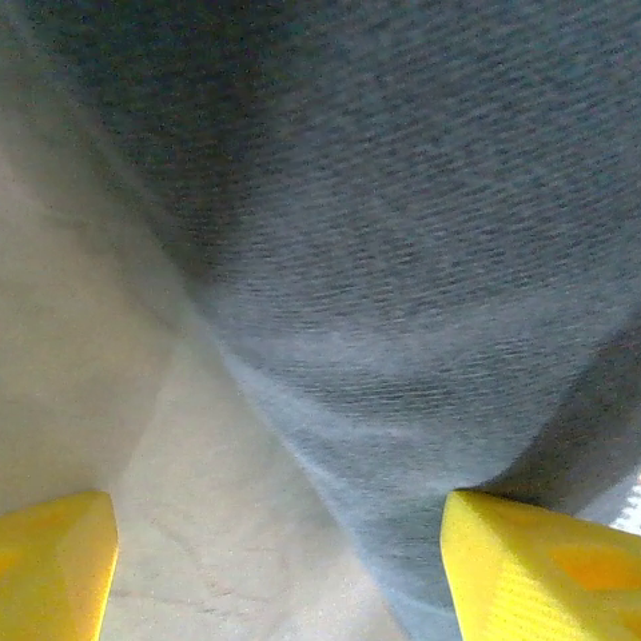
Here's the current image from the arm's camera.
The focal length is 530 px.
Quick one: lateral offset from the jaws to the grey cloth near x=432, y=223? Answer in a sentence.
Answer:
The left/right gap between the gripper fingers and the grey cloth near x=432, y=223 measures 0.018 m right.
